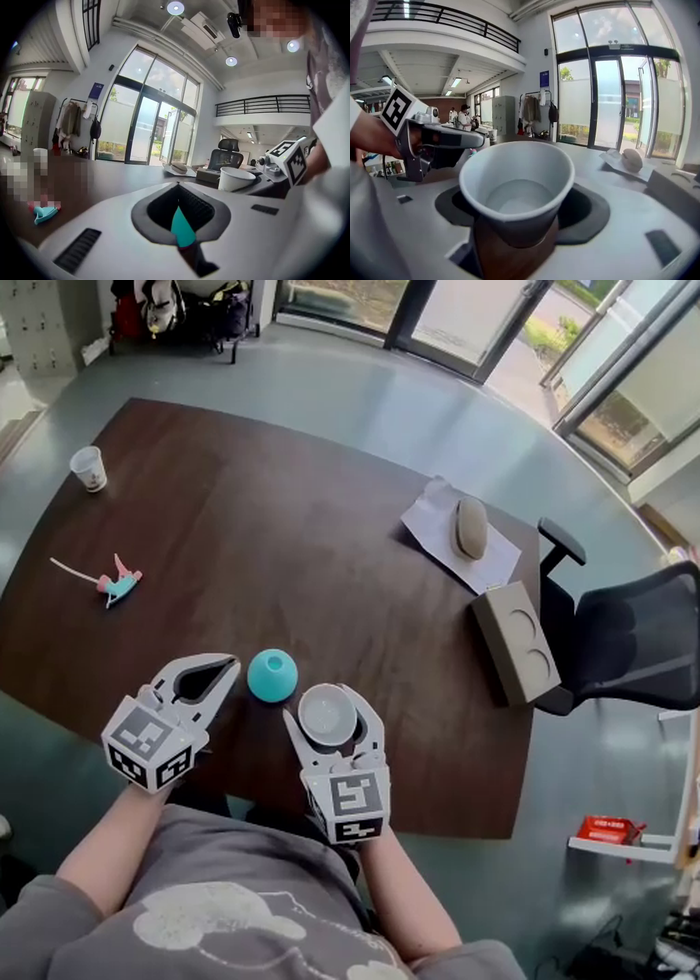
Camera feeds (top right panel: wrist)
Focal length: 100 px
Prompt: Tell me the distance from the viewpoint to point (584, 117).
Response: 2243 mm

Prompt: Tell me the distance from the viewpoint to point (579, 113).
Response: 2313 mm

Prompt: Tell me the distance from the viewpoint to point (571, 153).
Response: 513 mm

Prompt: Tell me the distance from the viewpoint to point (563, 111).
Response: 2583 mm

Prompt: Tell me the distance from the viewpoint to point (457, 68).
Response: 2320 mm

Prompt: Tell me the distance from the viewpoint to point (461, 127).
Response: 2421 mm

